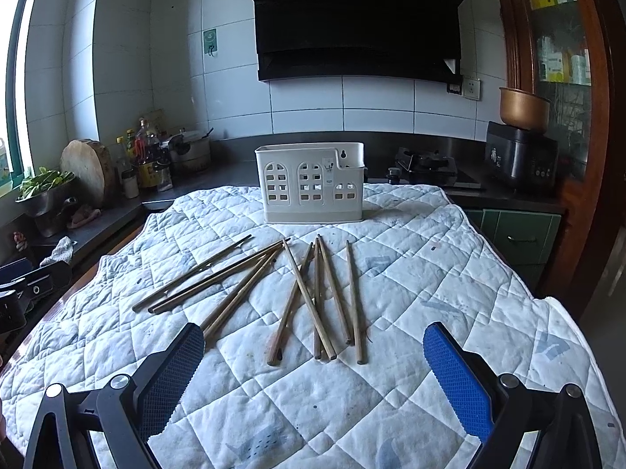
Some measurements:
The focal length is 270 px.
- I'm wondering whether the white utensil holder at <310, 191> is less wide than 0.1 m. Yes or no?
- no
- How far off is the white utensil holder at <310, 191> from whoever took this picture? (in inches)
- 18.8 in
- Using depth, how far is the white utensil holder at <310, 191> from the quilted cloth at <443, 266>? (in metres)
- 0.261 m
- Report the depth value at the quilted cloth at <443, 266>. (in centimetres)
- 36.4 cm
